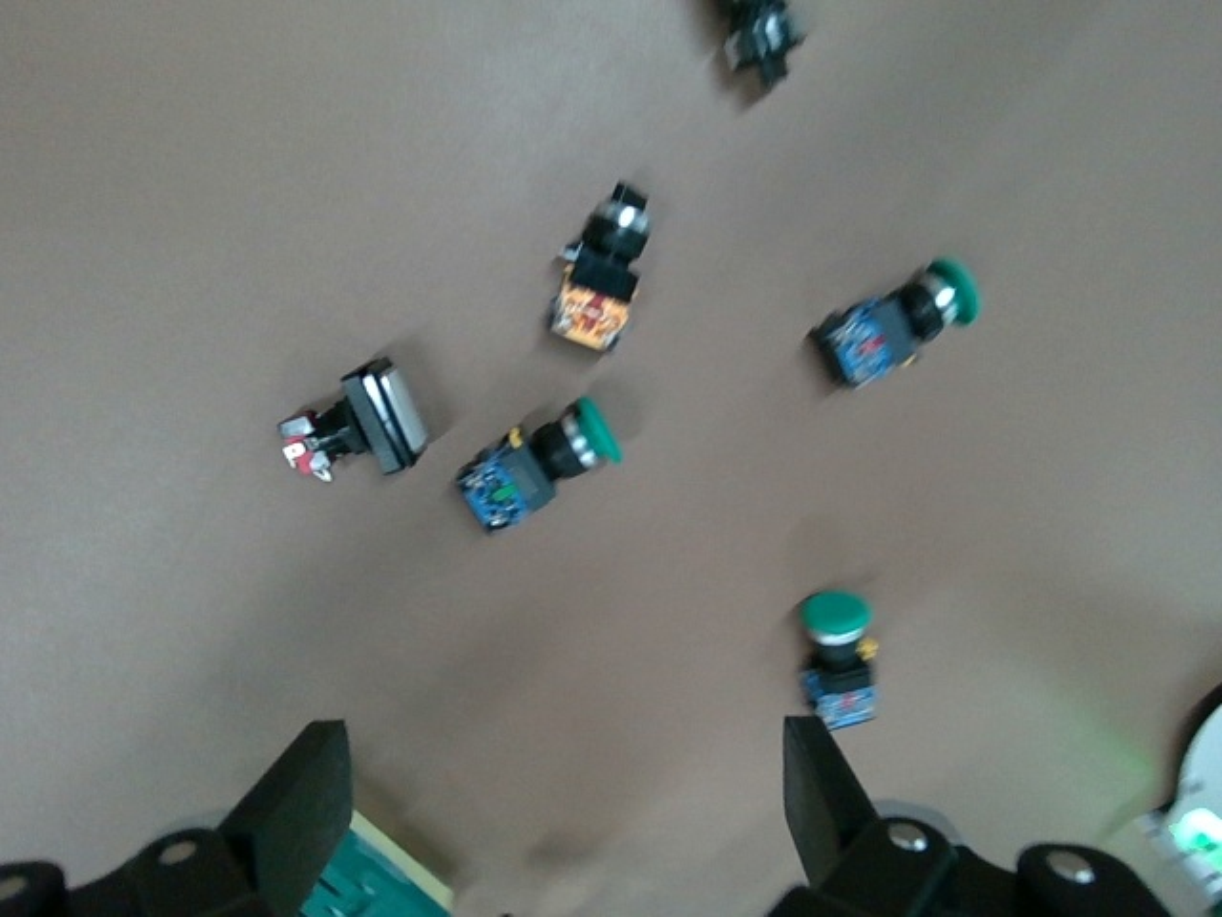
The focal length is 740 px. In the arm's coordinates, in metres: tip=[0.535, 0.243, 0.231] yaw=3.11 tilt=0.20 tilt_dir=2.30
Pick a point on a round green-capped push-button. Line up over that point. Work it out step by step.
Round green-capped push-button: pixel (535, 463)
Spot straight below the gripper: (528, 476)
Offset right in the picture ~ 0.004 m
Offset up in the picture ~ 0.005 m
Picture right, in the arm's axes = (cos(yaw), sin(yaw)) = (cos(3.11), sin(3.11)) = (-1.000, 0.032)
Picture up, in the arm's axes = (-sin(yaw), cos(yaw)) = (-0.032, -1.000)
Move = offset right * picture right + offset up * picture up = 0.004 * (-1.000, 0.032) + 0.005 * (-0.032, -1.000) = (-0.004, -0.005) m
New position = tip + move = (0.535, 0.243) + (-0.004, -0.005) = (0.531, 0.238) m
Length of the move = sqrt((-0.004)**2 + (-0.005)**2) = 0.006 m
Lined up before the move (within 0.02 m)? 0.006 < 0.02, so yes
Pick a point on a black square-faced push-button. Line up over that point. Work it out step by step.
Black square-faced push-button: pixel (359, 421)
Spot straight below the gripper: (528, 476)
Offset right in the picture ~ -0.076 m
Offset up in the picture ~ 0.031 m
Picture right, in the arm's axes = (cos(yaw), sin(yaw)) = (cos(3.11), sin(3.11)) = (-1.000, 0.032)
Picture up, in the arm's axes = (-sin(yaw), cos(yaw)) = (-0.032, -1.000)
Move = offset right * picture right + offset up * picture up = -0.076 * (-1.000, 0.032) + 0.031 * (-0.032, -1.000) = (0.075, -0.033) m
New position = tip + move = (0.535, 0.243) + (0.075, -0.033) = (0.610, 0.210) m
Length of the move = sqrt(0.075**2 + (-0.033)**2) = 0.082 m
Lined up before the move (within 0.02 m)? 0.082 >= 0.02, so no
